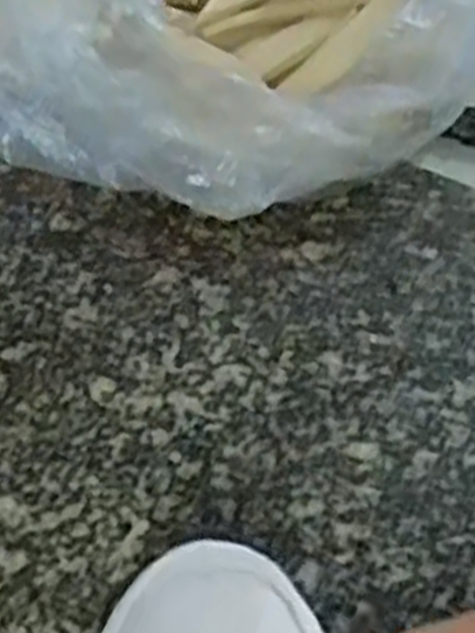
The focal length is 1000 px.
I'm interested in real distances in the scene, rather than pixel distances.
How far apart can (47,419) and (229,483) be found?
0.202 ft

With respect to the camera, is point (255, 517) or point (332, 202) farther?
point (332, 202)

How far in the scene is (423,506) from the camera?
306 mm

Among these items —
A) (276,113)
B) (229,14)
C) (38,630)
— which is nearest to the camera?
(38,630)

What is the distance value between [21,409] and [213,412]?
61mm

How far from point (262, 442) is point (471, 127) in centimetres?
17.8

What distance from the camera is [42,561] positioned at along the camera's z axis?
0.290 metres

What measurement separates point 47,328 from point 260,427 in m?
0.080

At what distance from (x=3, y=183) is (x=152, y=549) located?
15.8cm

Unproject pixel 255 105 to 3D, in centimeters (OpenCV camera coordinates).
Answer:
(0.6, -6.6, 30.9)

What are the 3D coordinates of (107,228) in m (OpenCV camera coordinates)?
(-0.048, -0.032, 0.365)

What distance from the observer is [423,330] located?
0.344m

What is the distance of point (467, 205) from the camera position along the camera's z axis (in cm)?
37.9

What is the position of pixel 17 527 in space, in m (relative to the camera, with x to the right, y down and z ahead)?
(-0.065, 0.062, 0.295)

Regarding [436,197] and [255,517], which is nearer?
[255,517]

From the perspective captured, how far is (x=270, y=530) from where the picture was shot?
0.300m

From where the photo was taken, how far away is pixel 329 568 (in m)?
0.293

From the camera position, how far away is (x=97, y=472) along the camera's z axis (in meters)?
0.307

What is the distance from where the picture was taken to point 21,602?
0.925ft

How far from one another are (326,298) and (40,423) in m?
0.107

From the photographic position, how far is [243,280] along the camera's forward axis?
355mm

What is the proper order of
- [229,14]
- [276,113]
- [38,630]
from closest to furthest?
1. [38,630]
2. [276,113]
3. [229,14]

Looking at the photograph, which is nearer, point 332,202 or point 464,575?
point 464,575
